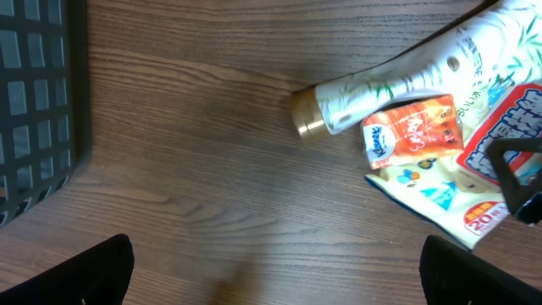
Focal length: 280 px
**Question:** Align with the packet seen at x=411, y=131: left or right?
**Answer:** Confirmed: right.

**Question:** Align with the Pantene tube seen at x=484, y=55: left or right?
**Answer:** Confirmed: right.

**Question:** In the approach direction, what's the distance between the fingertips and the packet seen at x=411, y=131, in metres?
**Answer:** It's 0.148 metres.

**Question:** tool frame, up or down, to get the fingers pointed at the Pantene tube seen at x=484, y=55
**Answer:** It's up.

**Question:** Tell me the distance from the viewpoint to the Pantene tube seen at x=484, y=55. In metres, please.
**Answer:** 0.198 metres, roughly.

